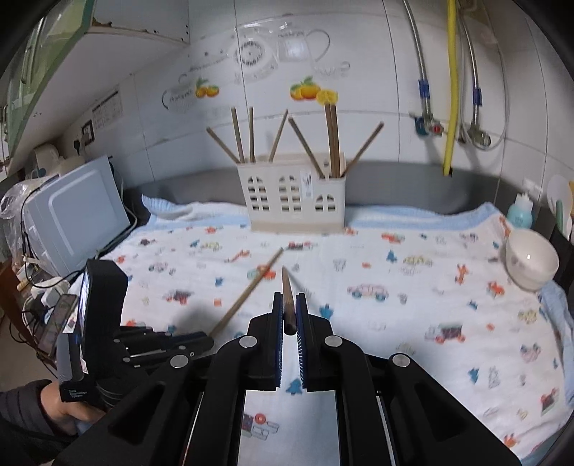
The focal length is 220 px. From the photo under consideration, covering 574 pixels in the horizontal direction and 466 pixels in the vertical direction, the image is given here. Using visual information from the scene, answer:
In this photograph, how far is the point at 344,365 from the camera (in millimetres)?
65

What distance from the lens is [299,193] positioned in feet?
1.24

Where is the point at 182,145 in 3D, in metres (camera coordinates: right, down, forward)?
(-0.270, -0.256, 0.491)

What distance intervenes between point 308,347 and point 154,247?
0.48 m

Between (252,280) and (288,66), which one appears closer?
(252,280)

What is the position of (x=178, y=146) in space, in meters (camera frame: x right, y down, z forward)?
(-0.284, -0.256, 0.494)

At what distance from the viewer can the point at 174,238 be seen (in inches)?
18.41

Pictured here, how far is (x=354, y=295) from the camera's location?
0.28 meters

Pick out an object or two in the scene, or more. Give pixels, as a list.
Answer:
- white bowl (531, 260)

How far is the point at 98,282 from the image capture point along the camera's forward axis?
0.346 ft

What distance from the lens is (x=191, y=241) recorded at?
44.7 centimetres

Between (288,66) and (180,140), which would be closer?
(288,66)

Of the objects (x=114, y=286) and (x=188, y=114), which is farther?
(x=188, y=114)

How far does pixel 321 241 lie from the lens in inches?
15.47

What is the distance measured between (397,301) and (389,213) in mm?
251

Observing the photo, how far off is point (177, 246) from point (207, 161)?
0.752ft

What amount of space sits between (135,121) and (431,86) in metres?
0.76

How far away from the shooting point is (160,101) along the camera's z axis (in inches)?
16.61
